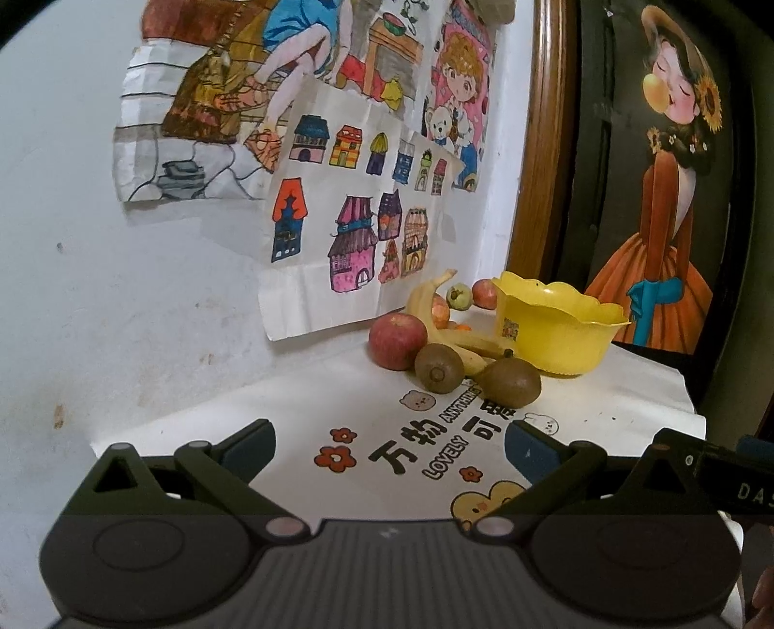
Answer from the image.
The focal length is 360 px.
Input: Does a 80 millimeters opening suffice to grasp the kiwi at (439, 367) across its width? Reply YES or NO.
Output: YES
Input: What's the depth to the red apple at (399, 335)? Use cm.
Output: 39.8 centimeters
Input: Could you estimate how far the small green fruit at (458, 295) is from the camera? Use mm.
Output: 677 millimeters
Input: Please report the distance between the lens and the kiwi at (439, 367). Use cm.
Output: 36.3 centimeters
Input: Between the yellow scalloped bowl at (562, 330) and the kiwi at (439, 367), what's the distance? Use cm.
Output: 16.8 centimeters
